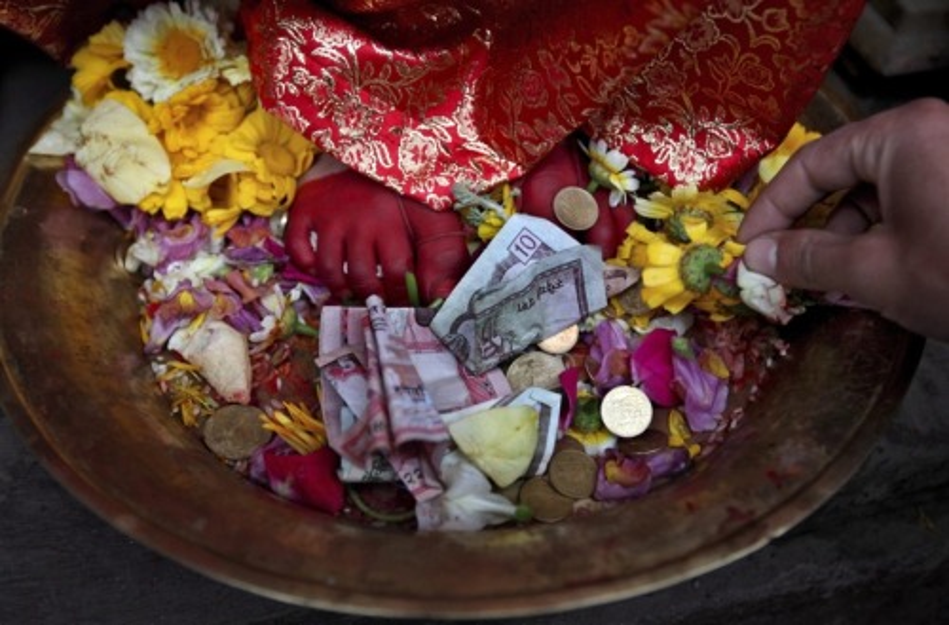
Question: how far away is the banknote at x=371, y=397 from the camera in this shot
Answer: 20.5 inches.

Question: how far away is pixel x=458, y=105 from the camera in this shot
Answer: 22.4 inches.

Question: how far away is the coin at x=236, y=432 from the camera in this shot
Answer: 21.6 inches.

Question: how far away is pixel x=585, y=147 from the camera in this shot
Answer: 23.2 inches.

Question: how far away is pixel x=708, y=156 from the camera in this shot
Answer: 22.4 inches.

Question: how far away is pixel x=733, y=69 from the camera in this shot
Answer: 21.4 inches.

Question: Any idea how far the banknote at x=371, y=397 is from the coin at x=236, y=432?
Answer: 2.4 inches.

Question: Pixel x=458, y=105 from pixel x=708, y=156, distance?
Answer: 4.0 inches.

